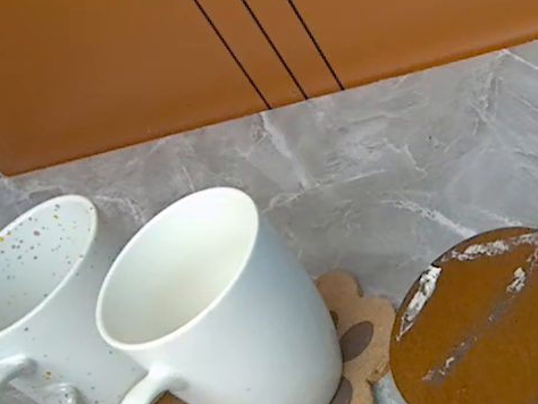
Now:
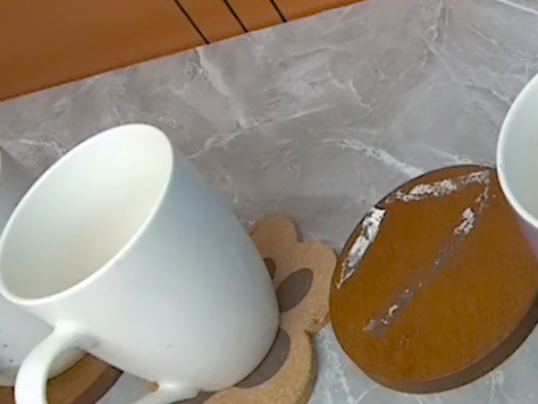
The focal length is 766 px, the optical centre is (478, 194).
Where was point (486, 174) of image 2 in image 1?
[537, 236]
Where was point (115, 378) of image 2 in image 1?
out of view
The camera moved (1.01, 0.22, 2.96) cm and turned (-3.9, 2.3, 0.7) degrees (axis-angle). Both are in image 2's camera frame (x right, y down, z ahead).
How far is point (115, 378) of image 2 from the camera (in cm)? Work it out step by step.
Match in image 1: out of view, so can't triangulate
Depth ~ 39.6 cm
